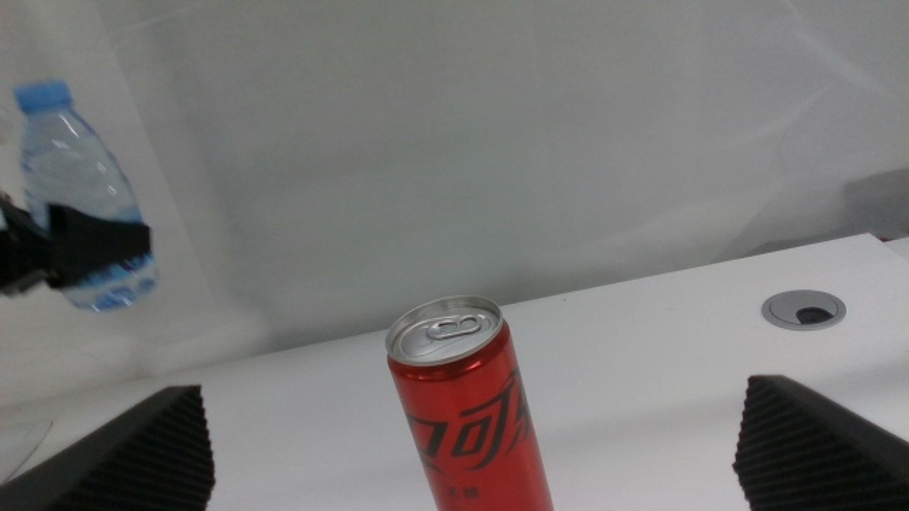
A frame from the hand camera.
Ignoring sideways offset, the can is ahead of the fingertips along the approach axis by 12 cm.
